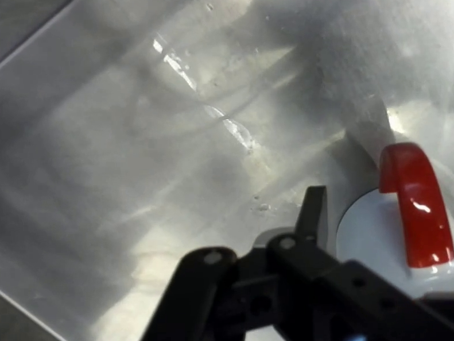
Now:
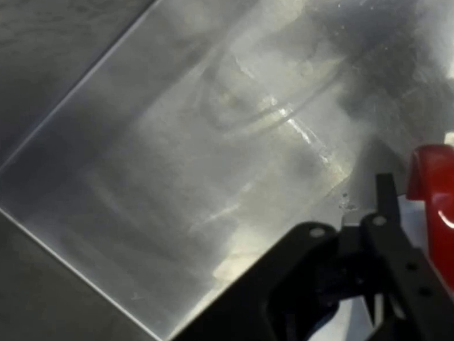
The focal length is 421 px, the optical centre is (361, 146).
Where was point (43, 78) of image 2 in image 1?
out of view
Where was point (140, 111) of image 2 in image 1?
[49, 111]
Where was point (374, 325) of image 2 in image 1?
on the gripper
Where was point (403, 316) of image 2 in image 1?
on the gripper
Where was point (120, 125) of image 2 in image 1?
[26, 123]
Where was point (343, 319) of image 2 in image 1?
hidden
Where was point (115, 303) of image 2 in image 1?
[14, 303]
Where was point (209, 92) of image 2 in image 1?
[123, 96]
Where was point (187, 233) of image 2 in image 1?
[96, 232]
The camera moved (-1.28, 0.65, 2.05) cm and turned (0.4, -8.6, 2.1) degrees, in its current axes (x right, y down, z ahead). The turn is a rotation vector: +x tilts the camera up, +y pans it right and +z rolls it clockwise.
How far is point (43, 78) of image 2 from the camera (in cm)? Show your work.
In image 1: out of view, so can't triangulate
Estimated depth ≈ 17.8 cm
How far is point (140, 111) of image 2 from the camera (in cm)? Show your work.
In image 1: (49, 111)
Lens distortion: small
With the camera's turn undone = (49, 111) rotated by (-0.4, 8.6, -2.1) degrees = (137, 126)
Parallax in y = 126 - 111 = 15 px
Pixels from centre = 126 - 146 = -20 px
Depth = (focal length × move down - pixels from centre × move ahead) / parallax = (421 × 0.65 - (-20) × 2.05) / 15 = (273.65 - (-41)) / 15 = 314.65 / 15 = 21.0 cm
